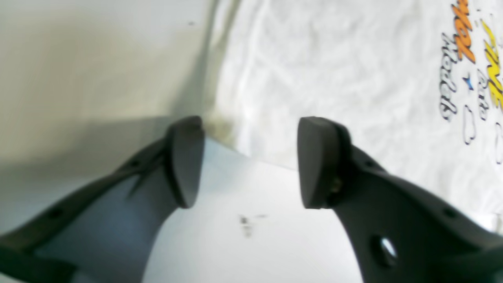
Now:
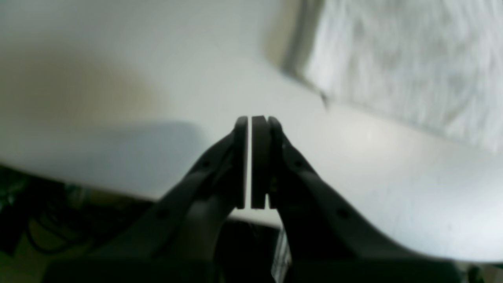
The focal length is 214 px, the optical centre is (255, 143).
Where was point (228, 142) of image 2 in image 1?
on the gripper
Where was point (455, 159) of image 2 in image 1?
hidden
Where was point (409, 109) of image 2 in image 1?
hidden
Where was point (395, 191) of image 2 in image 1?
out of view
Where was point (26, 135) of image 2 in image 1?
out of view
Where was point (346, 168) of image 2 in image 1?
out of view
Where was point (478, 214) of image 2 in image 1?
out of view
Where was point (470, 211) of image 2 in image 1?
out of view
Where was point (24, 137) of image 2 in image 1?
out of view
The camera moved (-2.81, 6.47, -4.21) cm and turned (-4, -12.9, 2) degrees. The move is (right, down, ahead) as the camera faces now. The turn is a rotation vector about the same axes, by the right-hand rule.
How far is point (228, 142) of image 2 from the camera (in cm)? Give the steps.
In image 1: it moves with the camera, so can't triangulate
Depth ≈ 9.8 cm
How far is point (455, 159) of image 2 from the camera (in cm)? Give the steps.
In image 1: hidden, so can't triangulate
Depth ≈ 18.3 cm
